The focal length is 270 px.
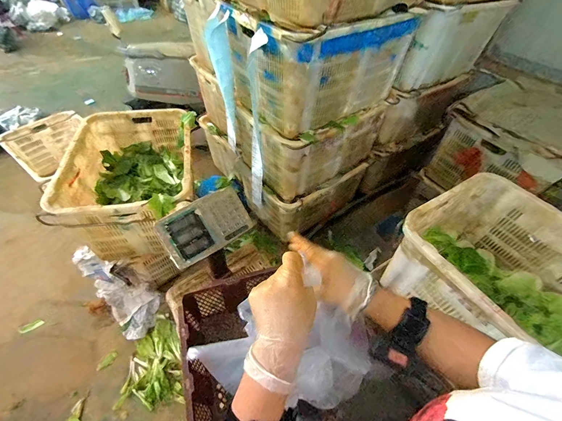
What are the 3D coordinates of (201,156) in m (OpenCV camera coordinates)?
(-0.634, -0.431, 2.148)

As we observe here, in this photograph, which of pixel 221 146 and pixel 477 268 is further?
pixel 221 146

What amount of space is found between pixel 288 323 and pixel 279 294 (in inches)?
1.26

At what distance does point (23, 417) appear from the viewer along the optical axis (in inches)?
41.41

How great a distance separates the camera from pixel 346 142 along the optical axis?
1.158 meters

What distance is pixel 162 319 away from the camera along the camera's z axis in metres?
1.291

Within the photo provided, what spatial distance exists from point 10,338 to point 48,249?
471 mm

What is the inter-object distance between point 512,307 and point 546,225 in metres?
0.304

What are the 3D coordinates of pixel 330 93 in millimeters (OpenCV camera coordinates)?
(172, -406, 933)

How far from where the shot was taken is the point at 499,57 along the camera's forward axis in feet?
4.932

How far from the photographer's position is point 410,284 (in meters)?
0.812

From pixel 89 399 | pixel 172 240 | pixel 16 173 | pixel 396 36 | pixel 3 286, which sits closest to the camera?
pixel 172 240

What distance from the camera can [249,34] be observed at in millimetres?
844

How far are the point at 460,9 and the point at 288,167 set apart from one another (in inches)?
35.81

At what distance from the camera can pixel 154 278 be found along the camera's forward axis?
1.314 meters

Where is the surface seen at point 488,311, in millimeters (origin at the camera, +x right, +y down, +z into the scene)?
(458, 223, 594)

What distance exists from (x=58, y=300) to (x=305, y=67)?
1.570m

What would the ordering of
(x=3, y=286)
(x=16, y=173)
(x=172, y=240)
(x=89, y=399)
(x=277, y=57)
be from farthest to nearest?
(x=16, y=173)
(x=3, y=286)
(x=89, y=399)
(x=277, y=57)
(x=172, y=240)

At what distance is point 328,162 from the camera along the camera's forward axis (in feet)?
3.992

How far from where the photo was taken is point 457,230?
1.047 metres

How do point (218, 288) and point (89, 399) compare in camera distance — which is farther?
point (89, 399)

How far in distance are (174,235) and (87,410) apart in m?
0.986

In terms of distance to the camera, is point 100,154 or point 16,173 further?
point 16,173
